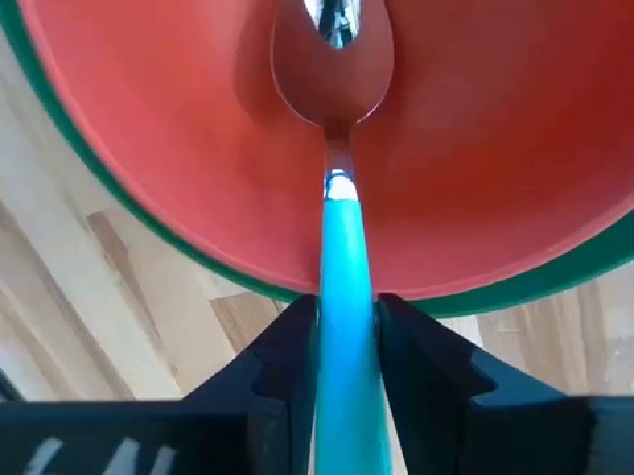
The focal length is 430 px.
1. By how much should the gripper move forward to bring its tips level with the teal-handled spoon seen at (336,79)? Give it in centimetres.
8.8
